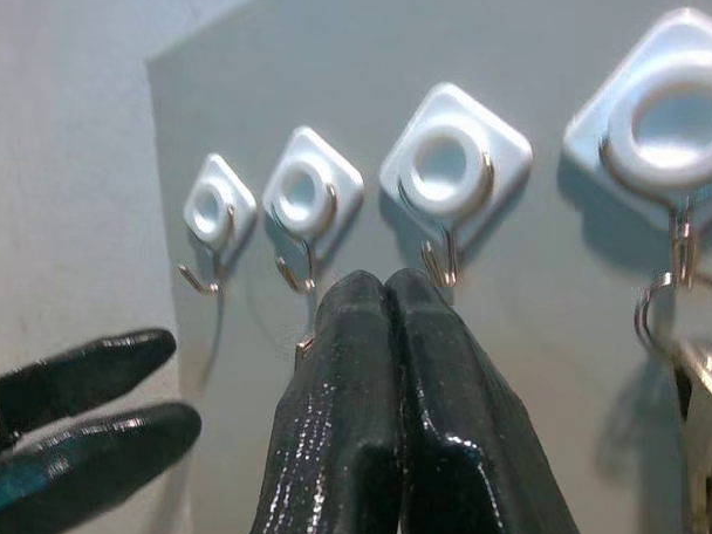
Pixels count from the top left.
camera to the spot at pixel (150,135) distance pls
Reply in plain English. The spot at pixel (150,135) appears at a camera distance of 26 centimeters.
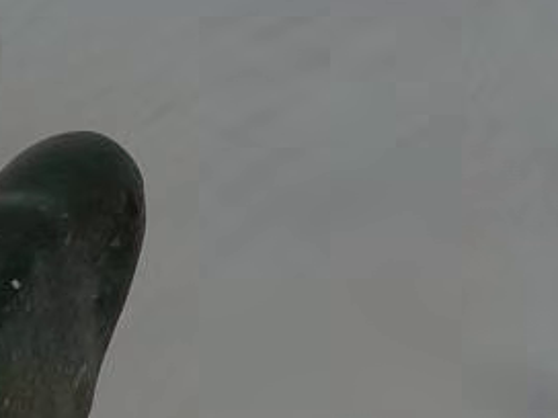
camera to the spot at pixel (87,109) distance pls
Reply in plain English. The spot at pixel (87,109) appears at a camera distance of 13 centimeters.
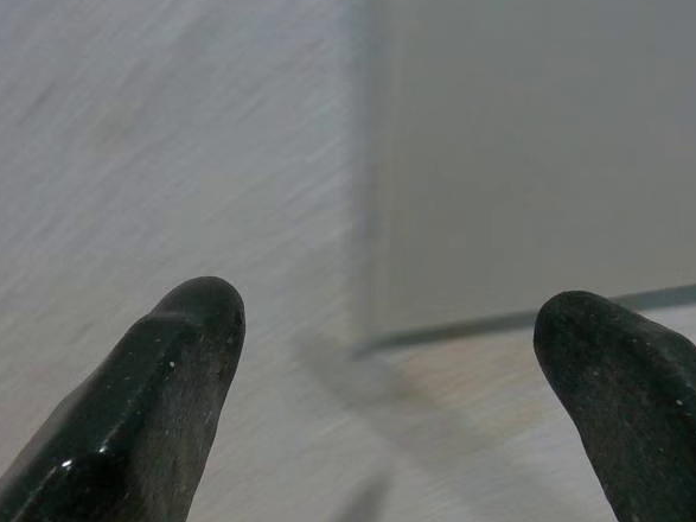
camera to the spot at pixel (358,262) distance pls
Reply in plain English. The spot at pixel (358,262) appears at a camera distance of 12 centimeters.
